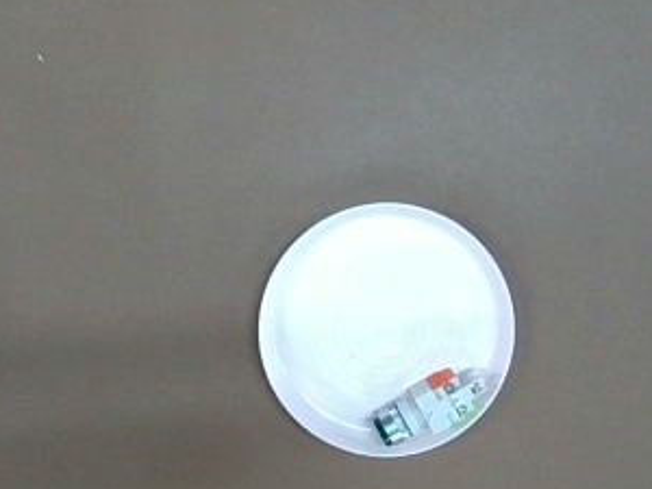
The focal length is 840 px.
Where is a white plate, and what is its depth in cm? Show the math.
Pixel: (387, 296)
Endpoints: (330, 441), (442, 218)
Span in the image = √((442 - 330)² + (441 - 218)²) = 250 px
Actual span ≈ 18.3 cm
Depth = focal length · actual span / span in the image = 840 · 18.3 / 250 = 61.5 cm
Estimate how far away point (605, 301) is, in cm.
61.9
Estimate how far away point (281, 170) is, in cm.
61.8
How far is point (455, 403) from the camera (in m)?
0.590
